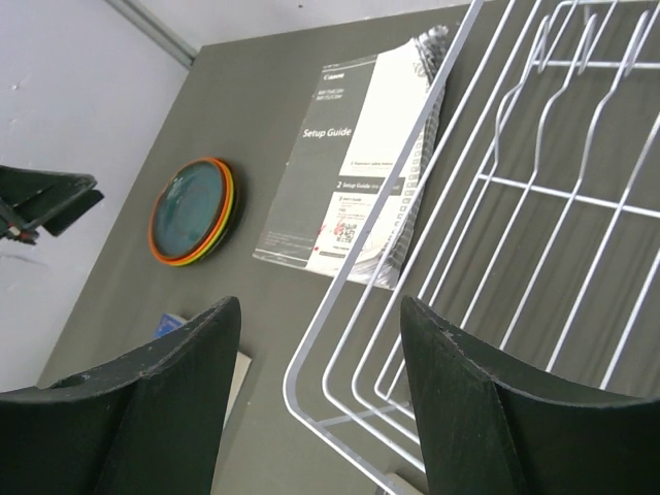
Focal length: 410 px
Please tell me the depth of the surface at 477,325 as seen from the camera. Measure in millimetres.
Roughly 310 millimetres.
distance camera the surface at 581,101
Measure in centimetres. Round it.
Roughly 32 centimetres.
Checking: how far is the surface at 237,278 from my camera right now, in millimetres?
Roughly 479 millimetres.
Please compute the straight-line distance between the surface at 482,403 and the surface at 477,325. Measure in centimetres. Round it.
Roughly 25 centimetres.
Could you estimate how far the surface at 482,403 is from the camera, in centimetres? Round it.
Roughly 7 centimetres.
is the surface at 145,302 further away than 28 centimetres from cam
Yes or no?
Yes.
